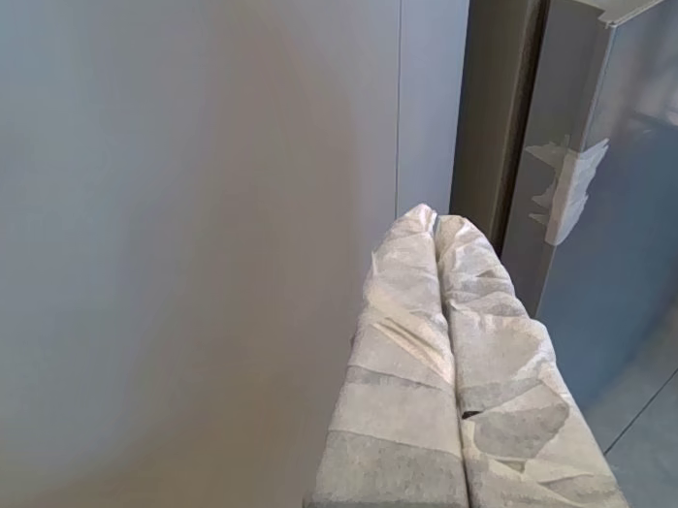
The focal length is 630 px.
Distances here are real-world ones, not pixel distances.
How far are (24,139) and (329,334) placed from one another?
0.968 ft

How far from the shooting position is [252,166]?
1.150 feet

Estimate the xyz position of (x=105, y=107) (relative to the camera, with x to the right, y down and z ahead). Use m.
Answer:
(-0.098, -0.061, 0.272)

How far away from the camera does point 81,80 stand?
0.259 metres

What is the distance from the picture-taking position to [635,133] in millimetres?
506

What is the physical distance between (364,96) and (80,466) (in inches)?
10.84

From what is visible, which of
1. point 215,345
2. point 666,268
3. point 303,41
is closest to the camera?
point 303,41

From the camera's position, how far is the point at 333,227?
431 millimetres

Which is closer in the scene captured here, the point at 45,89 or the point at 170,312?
the point at 45,89

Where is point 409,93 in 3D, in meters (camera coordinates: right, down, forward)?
(0.046, -0.105, 0.416)

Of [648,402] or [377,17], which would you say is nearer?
[377,17]

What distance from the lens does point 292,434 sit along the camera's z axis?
0.541 metres

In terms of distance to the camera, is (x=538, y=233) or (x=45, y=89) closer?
(x=45, y=89)

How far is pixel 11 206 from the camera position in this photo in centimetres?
26.6

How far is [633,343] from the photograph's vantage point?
1042 mm

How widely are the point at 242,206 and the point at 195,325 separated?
3.14 inches

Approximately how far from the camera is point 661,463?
38.67 inches

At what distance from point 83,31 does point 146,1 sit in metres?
0.029

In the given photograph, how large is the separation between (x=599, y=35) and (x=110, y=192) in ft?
1.002

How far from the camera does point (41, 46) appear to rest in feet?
0.796

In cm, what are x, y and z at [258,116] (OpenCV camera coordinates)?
(-4.2, -7.1, 33.5)

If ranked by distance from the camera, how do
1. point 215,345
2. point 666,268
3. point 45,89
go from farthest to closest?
point 666,268 > point 215,345 > point 45,89

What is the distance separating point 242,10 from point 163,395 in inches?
9.12
